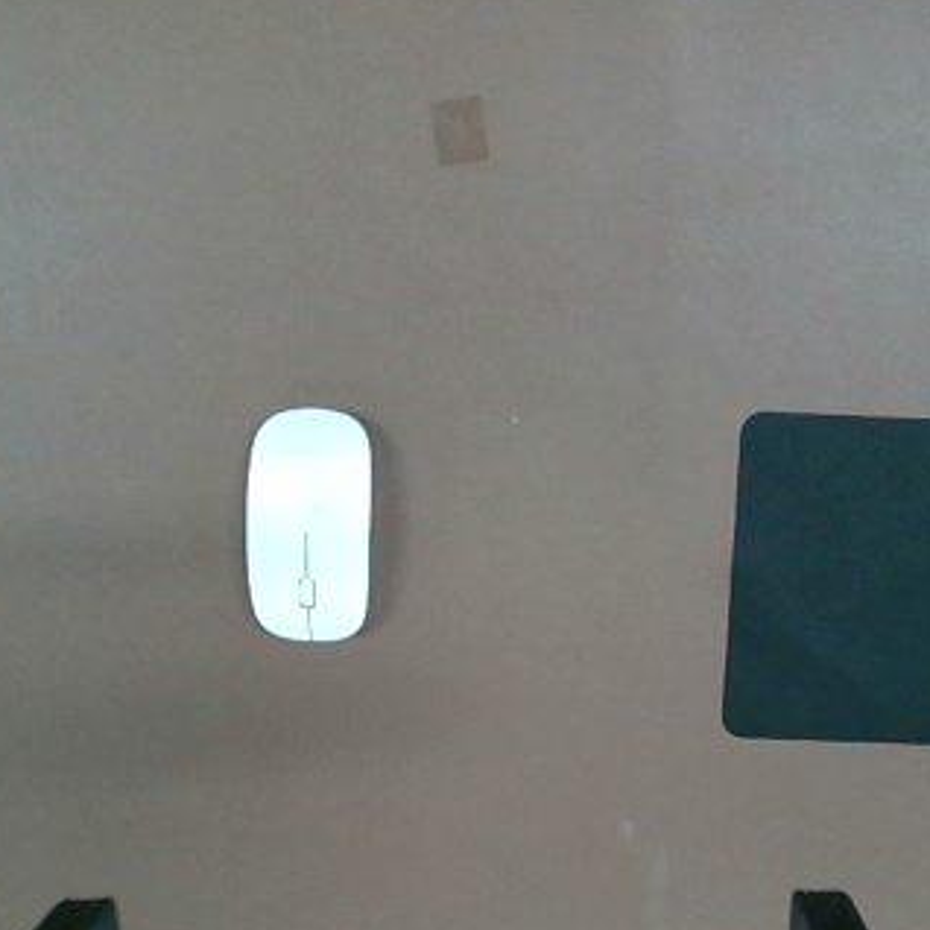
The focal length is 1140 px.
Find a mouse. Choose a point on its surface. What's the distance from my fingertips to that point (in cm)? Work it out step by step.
Where the fingertips would meet: at (461, 915), depth ≈ 16.4 cm
Mouse: at (311, 457), depth ≈ 53.2 cm
Ahead = object depth - fingertip depth = 53.2 - 16.4 = 36.8 cm
Right of the fingertips ≈ -9.3 cm
Down from the fingertips ≈ -7.6 cm
Straight-line distance = √(ahead² + right² + down²) = √(36.8² + (-9.3)² + (-7.6)²) = 38.7 cm
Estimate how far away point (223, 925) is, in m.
0.57
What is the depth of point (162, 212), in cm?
52.8
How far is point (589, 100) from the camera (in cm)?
52.2
